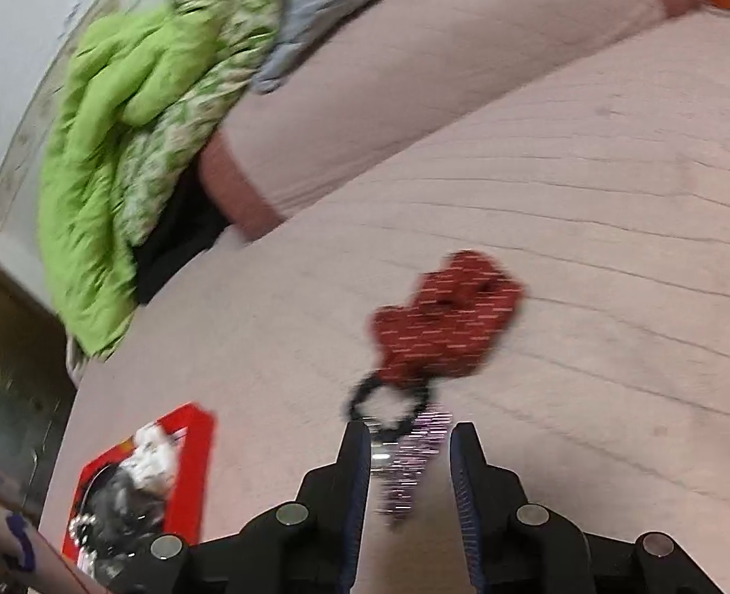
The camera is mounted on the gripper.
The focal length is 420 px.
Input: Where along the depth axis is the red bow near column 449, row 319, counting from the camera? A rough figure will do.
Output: 22 cm
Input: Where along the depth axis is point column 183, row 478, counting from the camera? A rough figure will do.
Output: 28 cm
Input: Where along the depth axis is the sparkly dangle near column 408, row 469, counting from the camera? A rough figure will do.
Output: 21 cm
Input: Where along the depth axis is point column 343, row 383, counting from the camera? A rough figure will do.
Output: 28 cm
